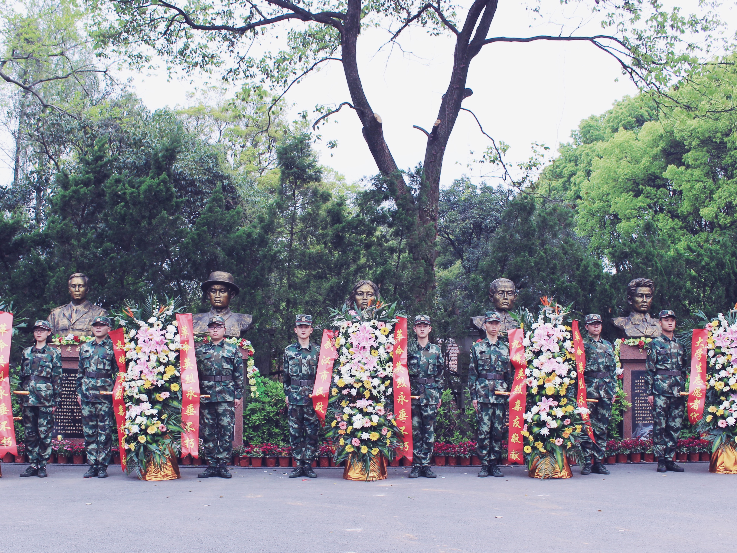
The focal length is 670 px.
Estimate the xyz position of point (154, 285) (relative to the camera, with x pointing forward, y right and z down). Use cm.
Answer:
(1028, -331, 14)

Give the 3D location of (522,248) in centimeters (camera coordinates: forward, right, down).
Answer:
(1023, 232, -42)

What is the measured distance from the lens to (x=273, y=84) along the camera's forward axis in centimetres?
1320

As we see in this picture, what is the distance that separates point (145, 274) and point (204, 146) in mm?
7091

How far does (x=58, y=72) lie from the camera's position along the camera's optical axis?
60.1 ft

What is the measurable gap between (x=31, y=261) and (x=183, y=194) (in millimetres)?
5372

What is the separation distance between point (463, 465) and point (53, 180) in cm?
1236

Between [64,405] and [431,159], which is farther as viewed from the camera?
[431,159]

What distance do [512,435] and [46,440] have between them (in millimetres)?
4807

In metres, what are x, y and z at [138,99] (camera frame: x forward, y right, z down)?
(19.48, -6.73, -5.19)

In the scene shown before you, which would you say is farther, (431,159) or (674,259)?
(431,159)

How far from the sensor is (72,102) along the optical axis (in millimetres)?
16135

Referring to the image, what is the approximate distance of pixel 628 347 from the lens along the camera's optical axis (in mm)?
8493

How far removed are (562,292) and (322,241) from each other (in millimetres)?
3658

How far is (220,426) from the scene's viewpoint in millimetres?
6803

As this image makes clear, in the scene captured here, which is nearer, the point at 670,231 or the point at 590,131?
the point at 670,231

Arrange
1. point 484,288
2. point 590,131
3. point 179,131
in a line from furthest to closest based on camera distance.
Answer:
point 590,131 → point 179,131 → point 484,288

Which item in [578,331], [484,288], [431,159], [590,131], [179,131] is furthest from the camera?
[590,131]

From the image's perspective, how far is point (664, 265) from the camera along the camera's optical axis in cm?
1041

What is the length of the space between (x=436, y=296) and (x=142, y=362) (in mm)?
4829

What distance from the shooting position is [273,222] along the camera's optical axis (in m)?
10.3

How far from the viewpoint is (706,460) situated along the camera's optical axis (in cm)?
819

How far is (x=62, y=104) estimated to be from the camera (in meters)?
17.1
